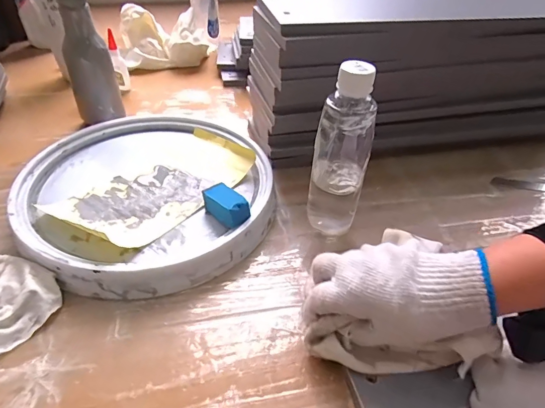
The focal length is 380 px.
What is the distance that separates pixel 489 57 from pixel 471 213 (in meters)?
0.213

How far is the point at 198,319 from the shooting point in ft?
1.170

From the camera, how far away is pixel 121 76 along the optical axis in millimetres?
698

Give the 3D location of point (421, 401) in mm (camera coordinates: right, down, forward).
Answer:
(115, 153, 299)

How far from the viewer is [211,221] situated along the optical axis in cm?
42.9

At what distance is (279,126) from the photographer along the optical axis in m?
0.503

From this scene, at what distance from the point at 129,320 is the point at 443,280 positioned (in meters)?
0.271

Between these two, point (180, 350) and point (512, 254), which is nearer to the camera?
point (512, 254)

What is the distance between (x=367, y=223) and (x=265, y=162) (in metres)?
0.152

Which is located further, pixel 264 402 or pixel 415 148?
pixel 415 148

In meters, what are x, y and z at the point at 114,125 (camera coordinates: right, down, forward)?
(-0.230, -0.114, 0.559)

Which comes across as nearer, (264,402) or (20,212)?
(264,402)

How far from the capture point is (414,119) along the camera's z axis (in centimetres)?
55.6

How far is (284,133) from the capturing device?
51.1 cm

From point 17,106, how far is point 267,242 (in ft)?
1.702

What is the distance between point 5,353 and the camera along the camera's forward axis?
0.321m

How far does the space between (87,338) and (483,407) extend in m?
0.322

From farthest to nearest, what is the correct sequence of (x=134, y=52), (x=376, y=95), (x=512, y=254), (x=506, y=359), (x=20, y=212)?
(x=134, y=52), (x=376, y=95), (x=20, y=212), (x=506, y=359), (x=512, y=254)

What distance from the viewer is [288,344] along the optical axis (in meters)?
0.346

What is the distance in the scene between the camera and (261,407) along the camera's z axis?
304 mm

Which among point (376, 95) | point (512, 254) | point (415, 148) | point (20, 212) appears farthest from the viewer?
point (415, 148)

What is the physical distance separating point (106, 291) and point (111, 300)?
0.011 m

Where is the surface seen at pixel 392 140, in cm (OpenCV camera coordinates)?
(17.7, -9.3, 56.7)
